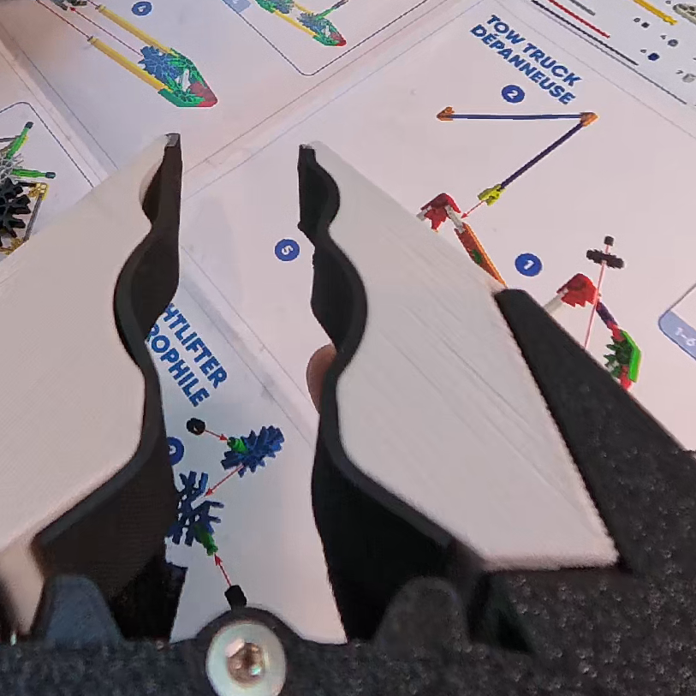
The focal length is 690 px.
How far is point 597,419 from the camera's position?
0.276ft

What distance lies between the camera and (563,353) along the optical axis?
0.092 metres

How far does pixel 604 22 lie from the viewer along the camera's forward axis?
0.227m

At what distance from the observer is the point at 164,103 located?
0.672 feet

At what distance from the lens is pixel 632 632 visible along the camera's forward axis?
67mm

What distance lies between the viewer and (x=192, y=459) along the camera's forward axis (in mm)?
172

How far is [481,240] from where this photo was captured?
19.6 cm

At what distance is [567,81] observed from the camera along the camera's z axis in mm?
216
